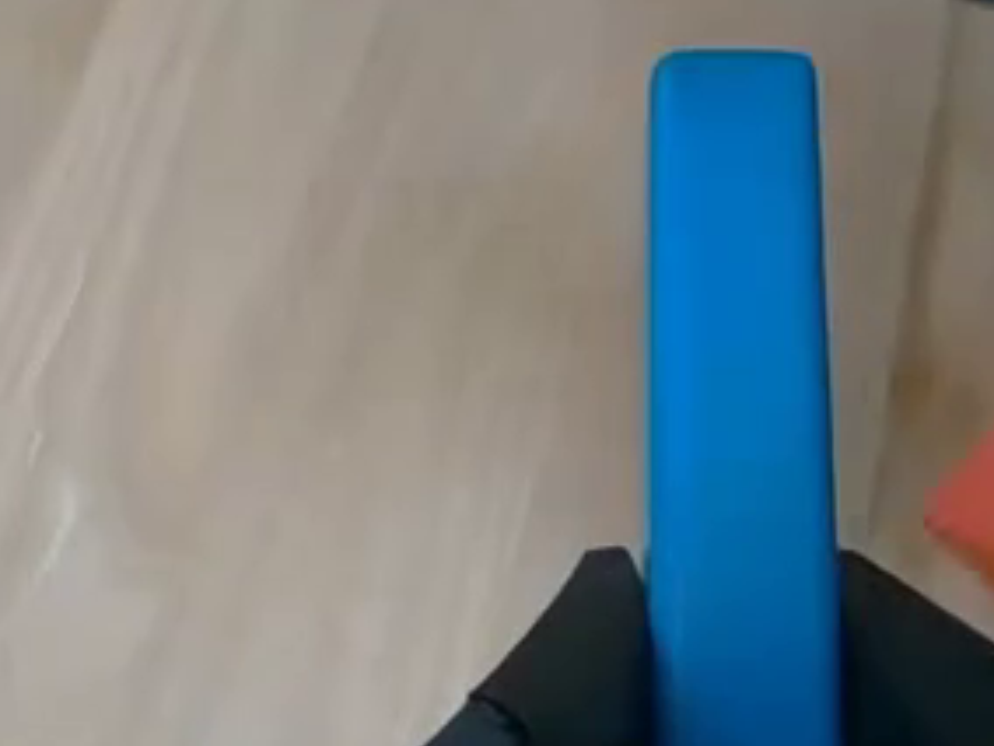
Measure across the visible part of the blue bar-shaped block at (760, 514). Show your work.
Physical size: about 1.4 cm
Opposite edges: (649, 514), (831, 514)
Size in the image = 831 - 649 = 182 px
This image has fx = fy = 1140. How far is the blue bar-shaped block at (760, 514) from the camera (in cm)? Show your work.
Distance = focal length * physical size / size in the image = 1140 * 1.4 / 182 = 8.8 cm
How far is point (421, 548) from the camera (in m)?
0.159
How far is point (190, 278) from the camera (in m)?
0.175
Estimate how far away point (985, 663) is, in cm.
7.9
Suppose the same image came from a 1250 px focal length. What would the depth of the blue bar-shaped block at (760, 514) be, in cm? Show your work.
Distance = focal length * physical size / size in the image = 1250 * 1.4 / 182 = 9.6 cm
